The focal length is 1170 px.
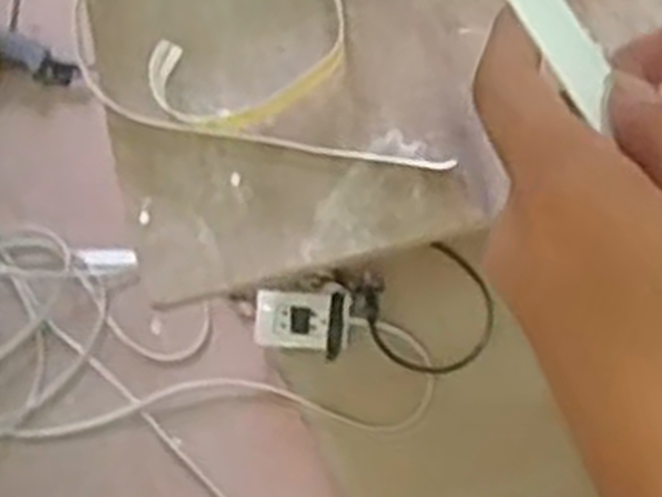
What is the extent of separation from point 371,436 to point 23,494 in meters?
0.435

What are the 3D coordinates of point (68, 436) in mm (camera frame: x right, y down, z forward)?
(-328, 234, 1521)

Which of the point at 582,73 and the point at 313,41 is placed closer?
the point at 582,73

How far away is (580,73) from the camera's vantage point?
1.074 ft

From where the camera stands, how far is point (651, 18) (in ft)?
2.565

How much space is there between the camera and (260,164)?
804 millimetres

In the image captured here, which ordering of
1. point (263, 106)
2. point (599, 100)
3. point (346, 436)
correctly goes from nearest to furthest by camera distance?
point (599, 100), point (263, 106), point (346, 436)

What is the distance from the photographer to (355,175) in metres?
0.795

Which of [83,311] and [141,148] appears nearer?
[141,148]

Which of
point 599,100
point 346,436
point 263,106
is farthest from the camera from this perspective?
point 346,436

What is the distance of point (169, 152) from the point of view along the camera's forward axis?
2.660ft

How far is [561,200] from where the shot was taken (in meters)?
0.277

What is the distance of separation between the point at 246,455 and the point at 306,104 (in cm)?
79.3

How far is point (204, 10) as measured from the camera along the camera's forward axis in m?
0.841

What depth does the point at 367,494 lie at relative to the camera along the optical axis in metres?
1.487

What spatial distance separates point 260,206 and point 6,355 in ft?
2.826

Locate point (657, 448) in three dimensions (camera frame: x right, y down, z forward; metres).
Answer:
(0.073, 0.045, 0.261)

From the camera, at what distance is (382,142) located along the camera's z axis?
2.624 feet

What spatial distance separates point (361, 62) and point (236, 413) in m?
0.794

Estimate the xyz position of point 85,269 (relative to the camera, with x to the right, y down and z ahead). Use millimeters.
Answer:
(-323, 26, 1580)

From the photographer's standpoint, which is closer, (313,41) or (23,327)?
(313,41)

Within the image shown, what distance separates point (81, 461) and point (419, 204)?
86.3 centimetres

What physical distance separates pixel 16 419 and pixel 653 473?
137.2 cm
